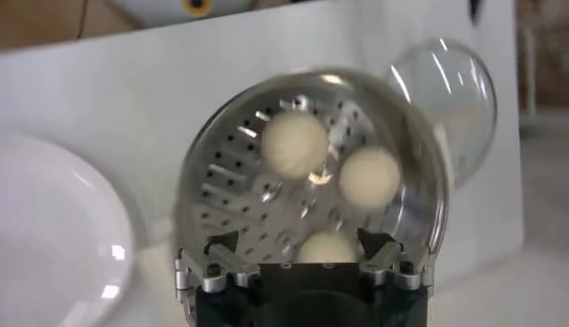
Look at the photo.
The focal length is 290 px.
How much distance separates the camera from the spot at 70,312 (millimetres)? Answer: 432 mm
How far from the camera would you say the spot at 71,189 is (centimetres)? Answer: 40.8 cm
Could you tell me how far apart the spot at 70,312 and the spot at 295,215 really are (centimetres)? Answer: 37.5 cm
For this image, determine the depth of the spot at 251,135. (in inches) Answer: 13.0 in
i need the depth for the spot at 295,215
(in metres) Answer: 0.360 m
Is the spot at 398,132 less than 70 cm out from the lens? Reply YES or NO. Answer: YES
